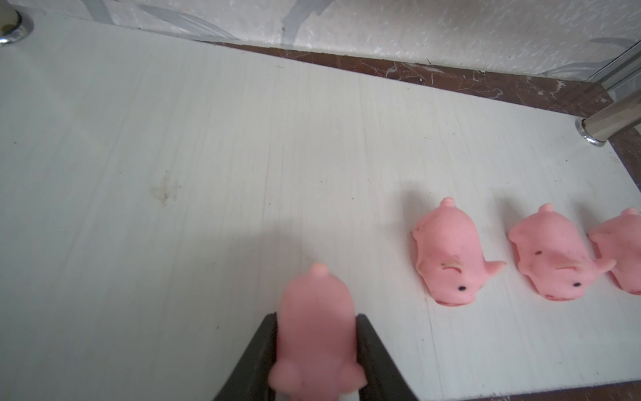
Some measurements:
camera-to-pink pig at [315, 333] distance: 77 mm.
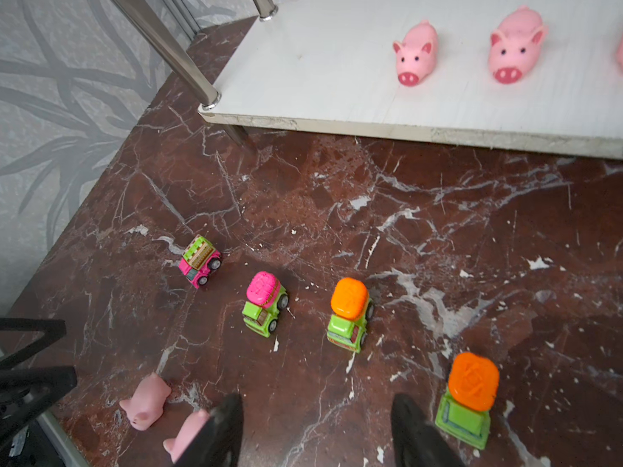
camera-to-orange-topped car at [469, 396] distance: 168 mm.
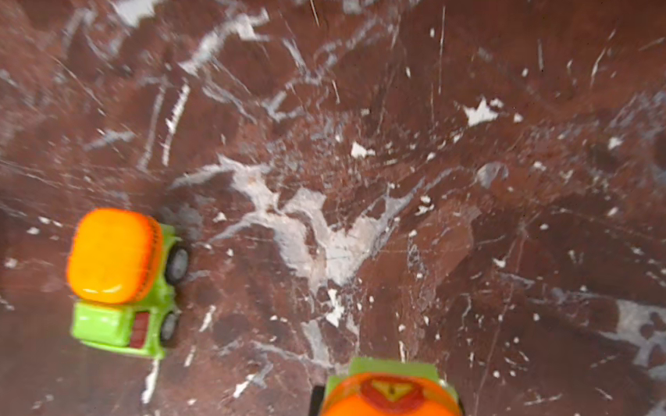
camera-to-surface at [106, 312] distance: 189 mm.
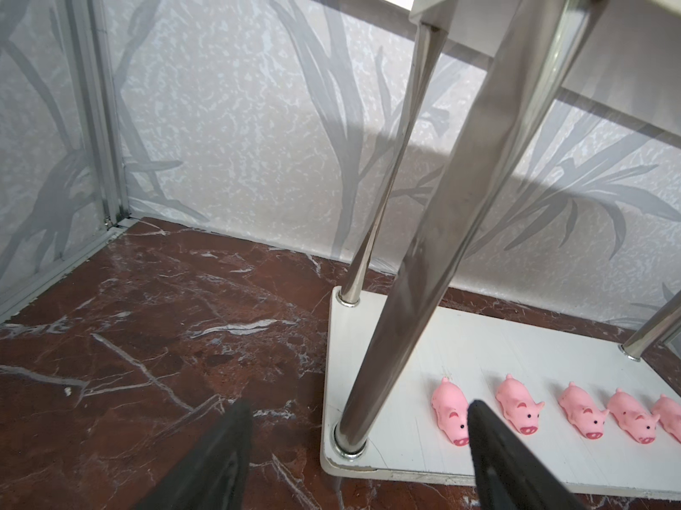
camera-to-shelf at [531, 353] distance: 364 mm.
